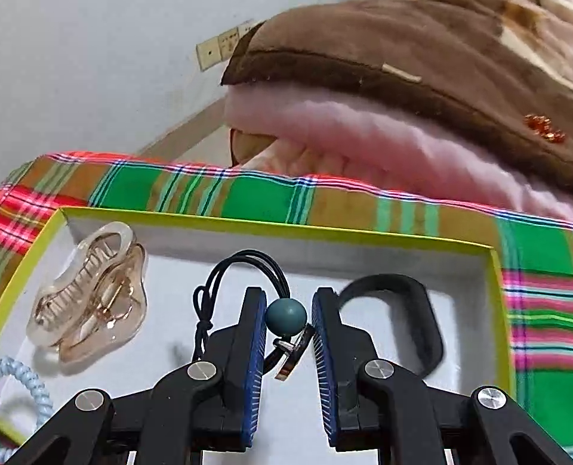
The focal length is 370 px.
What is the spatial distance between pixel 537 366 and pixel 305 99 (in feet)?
1.028

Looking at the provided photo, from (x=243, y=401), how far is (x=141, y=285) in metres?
0.145

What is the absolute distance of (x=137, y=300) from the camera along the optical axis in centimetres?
19.4

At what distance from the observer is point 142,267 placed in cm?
21.1

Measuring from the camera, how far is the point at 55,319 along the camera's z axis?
0.164 metres

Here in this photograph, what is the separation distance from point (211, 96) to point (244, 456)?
1132 millimetres

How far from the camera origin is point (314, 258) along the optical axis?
0.662ft

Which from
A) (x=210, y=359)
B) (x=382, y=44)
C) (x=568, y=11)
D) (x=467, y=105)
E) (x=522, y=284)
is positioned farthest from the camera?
(x=568, y=11)

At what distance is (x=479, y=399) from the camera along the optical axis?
6.7cm

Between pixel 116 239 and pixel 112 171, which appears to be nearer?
pixel 116 239

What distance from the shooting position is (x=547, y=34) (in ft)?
1.529

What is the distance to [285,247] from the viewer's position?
0.662 ft

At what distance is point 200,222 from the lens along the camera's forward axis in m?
0.206

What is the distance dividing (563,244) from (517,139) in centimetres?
13.9

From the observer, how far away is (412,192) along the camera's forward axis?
339mm

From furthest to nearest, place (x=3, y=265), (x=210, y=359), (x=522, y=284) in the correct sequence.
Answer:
(x=3, y=265) → (x=522, y=284) → (x=210, y=359)

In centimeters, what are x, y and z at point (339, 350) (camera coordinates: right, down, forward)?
(1.3, 3.0, 8.8)

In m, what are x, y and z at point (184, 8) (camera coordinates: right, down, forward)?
(-0.290, -0.629, 0.871)

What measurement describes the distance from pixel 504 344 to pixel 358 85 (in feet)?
0.891

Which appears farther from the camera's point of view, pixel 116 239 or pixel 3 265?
pixel 3 265

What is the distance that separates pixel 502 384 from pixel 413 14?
0.447 m

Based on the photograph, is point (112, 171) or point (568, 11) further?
point (568, 11)

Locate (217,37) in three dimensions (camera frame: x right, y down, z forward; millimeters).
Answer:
(-216, -605, 1014)
